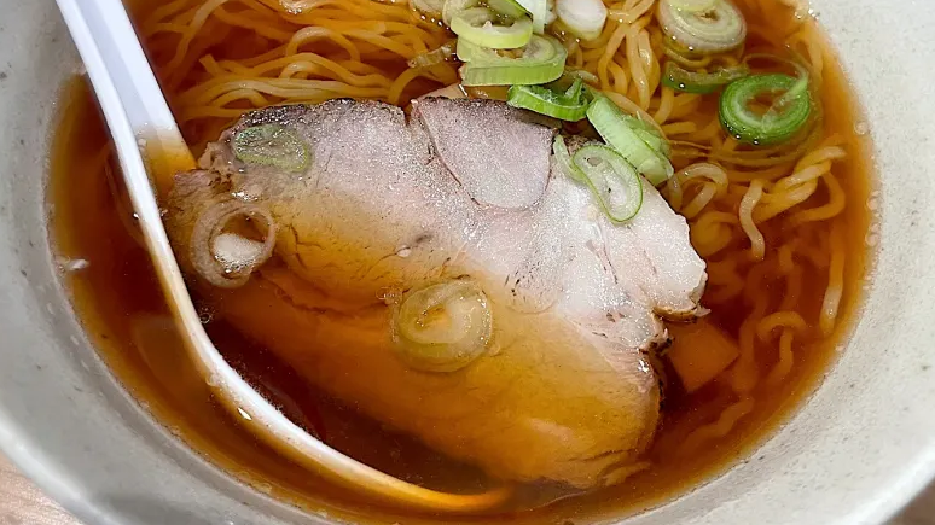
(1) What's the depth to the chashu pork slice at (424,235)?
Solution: 21.8 cm
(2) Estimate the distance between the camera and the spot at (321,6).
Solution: 24.5 cm
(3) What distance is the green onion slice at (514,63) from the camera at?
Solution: 22.3 cm
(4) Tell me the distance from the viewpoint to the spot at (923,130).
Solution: 21.6 cm
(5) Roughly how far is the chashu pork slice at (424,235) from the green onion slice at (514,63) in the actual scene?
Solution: 3.8 cm
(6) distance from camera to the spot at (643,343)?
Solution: 21.2 cm
